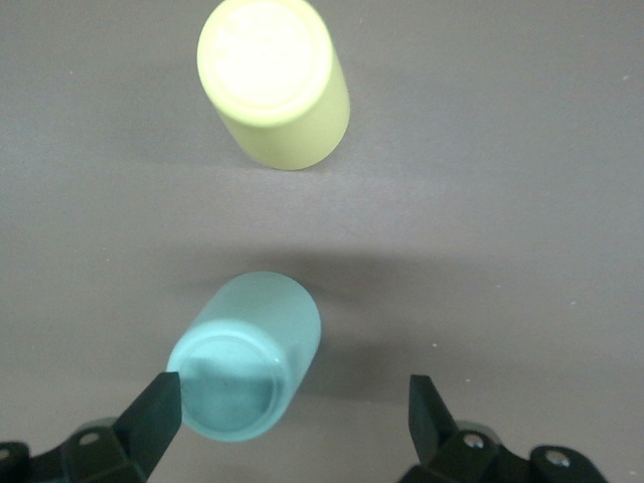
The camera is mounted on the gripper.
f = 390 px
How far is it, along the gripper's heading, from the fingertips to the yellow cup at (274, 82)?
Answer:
0.8 centimeters.
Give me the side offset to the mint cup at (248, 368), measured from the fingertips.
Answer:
Left by 2.0 centimeters.
